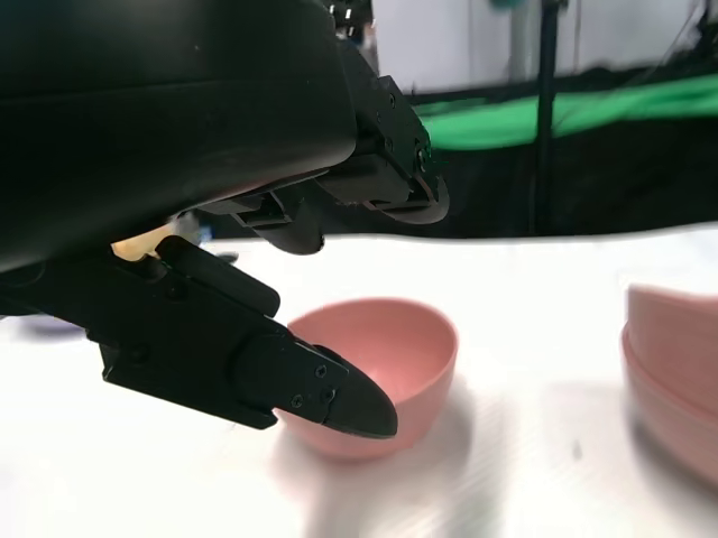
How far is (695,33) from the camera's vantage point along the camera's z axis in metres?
1.052

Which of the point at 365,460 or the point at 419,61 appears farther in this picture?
the point at 419,61

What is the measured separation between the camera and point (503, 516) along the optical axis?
0.206 meters

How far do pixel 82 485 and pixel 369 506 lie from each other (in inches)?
6.97

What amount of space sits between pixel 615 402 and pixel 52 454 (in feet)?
1.180

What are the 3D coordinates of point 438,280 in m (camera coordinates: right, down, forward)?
(0.072, 0.011, 0.441)

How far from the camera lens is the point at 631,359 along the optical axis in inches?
8.89

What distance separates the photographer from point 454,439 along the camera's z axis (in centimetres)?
25.2

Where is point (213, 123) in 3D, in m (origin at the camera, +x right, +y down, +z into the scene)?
(-0.024, -0.024, 0.071)

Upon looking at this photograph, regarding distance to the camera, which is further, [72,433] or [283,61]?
[72,433]

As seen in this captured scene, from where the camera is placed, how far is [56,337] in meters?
0.455

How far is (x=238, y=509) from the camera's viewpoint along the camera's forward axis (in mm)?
232

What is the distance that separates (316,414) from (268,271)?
43.6 cm

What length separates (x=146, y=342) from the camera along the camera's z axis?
0.279 feet

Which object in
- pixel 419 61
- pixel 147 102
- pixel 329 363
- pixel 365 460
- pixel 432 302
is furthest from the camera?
pixel 419 61

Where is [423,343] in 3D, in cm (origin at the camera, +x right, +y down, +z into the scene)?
(3.8, 4.9, 29.0)

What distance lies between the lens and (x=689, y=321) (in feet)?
0.628

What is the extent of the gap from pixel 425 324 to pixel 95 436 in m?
0.238

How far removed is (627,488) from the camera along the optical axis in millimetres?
209

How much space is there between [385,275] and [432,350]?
0.192 m

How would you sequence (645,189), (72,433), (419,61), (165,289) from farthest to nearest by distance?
(419,61) → (645,189) → (72,433) → (165,289)

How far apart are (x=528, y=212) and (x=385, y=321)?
50.6cm

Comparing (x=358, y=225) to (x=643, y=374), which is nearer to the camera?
(x=643, y=374)
